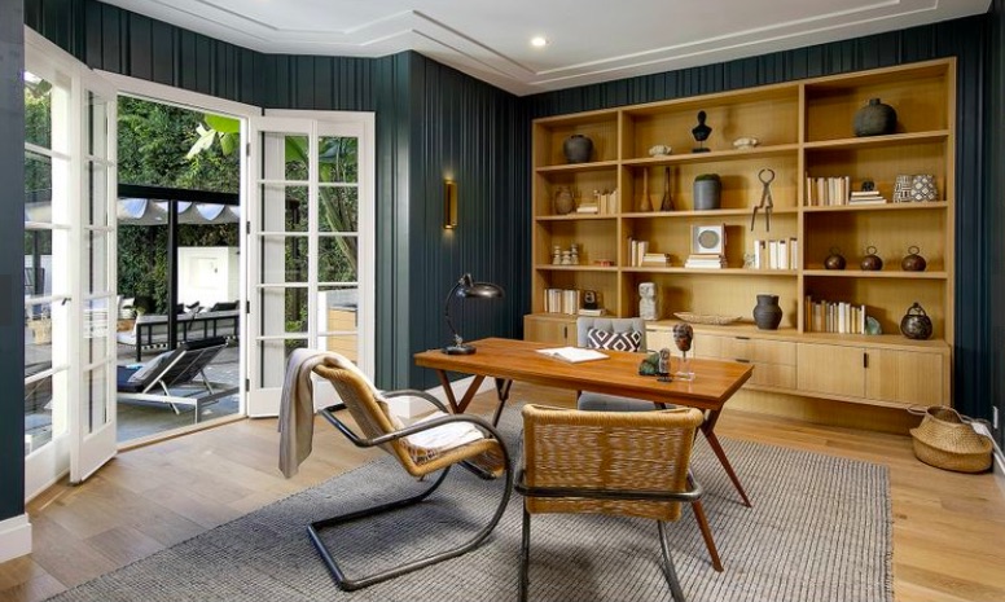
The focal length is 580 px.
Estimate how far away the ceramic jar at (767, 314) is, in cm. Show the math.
Opposite edges: (767, 294), (767, 330)
Actual size ≈ 28.1 cm
Size in pixels = 330 - 294 = 36 px
Depth = focal length × actual size / size in pixels = 580 × 28.1 / 36 = 452.7 cm
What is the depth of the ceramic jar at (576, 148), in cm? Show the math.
Opposite edges: (562, 148), (594, 148)
Actual size ≈ 29.4 cm
Size in pixels = 594 - 562 = 32 px
Depth = focal length × actual size / size in pixels = 580 × 29.4 / 32 = 532.9 cm
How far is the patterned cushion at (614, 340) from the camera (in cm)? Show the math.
Opposite edges: (586, 339), (642, 341)
Actual size ≈ 37.7 cm
Size in pixels = √((642 - 586)² + (341 - 339)²) = 56 px
Depth = focal length × actual size / size in pixels = 580 × 37.7 / 56 = 390.5 cm
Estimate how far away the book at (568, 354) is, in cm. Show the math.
Opposite edges: (541, 354), (606, 354)
Actual size ≈ 36.6 cm
Size in pixels = 606 - 541 = 65 px
Depth = focal length × actual size / size in pixels = 580 × 36.6 / 65 = 326.6 cm
